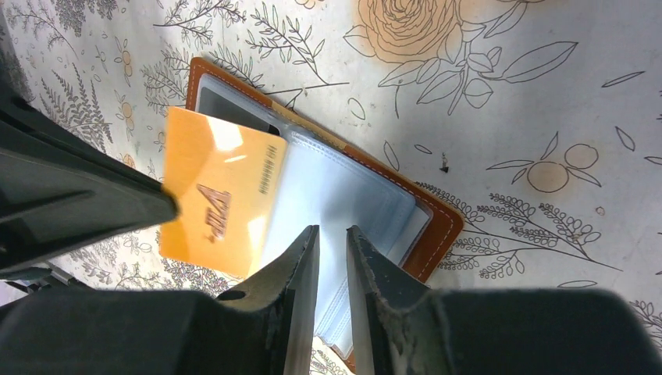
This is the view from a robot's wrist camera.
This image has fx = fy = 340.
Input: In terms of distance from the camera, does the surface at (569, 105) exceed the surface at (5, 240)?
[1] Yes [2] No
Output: 2
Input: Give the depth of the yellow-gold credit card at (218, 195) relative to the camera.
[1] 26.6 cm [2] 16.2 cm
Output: 2
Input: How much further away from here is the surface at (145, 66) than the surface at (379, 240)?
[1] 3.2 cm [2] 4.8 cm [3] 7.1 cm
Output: 3
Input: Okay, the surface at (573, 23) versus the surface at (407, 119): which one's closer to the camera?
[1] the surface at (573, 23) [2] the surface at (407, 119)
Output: 1
